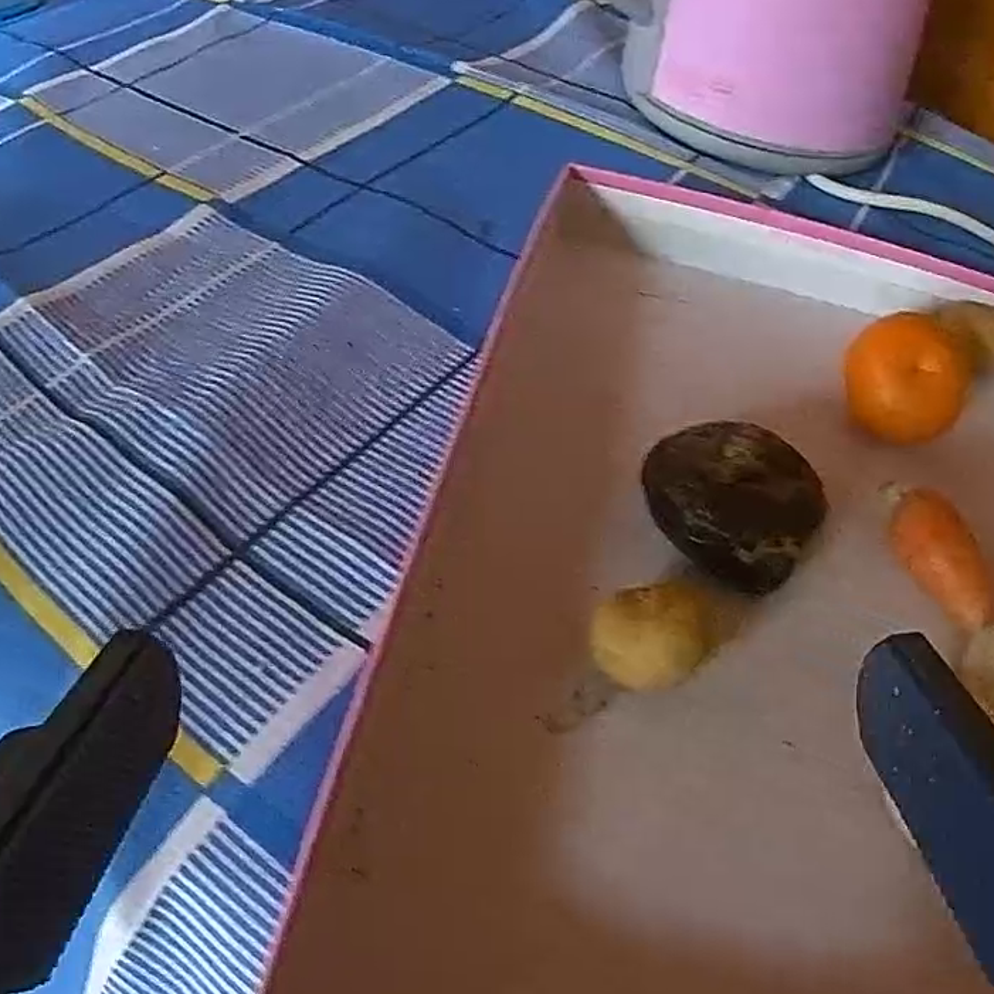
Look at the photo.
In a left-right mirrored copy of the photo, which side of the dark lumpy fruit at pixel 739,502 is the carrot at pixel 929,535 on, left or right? left
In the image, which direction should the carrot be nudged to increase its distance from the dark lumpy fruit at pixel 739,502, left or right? right
